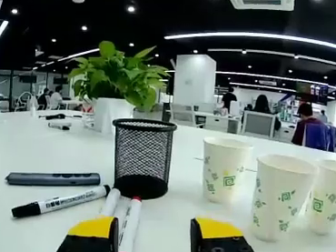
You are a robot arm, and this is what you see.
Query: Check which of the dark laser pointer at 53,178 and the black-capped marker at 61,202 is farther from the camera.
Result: dark laser pointer
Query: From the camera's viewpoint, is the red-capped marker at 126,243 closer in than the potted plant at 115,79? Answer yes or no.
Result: yes
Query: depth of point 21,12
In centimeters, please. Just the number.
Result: 257.4
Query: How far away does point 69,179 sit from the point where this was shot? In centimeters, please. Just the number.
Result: 24.0
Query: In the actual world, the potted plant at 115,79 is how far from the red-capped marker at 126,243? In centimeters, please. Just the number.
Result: 55.1
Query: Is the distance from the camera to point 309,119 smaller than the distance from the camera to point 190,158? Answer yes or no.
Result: no
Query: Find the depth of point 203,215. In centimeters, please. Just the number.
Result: 21.3
